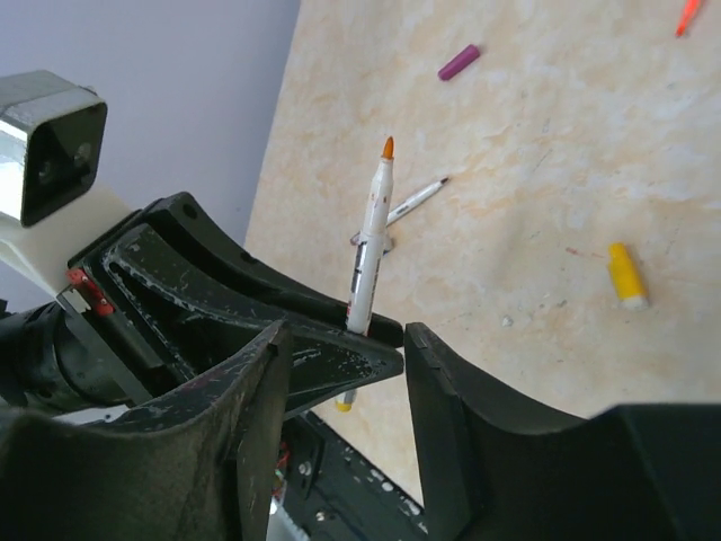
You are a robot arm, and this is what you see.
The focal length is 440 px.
[request] To separate the yellow cap at <622, 269> from the gripper, is it good advice to move the yellow cap at <622, 269> toward the camera image's left? Return JSON.
[reply] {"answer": "no"}
[request] Is it true that the yellow cap at <622, 269> is anywhere but the right half of the image? Return JSON.
[reply] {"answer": "no"}
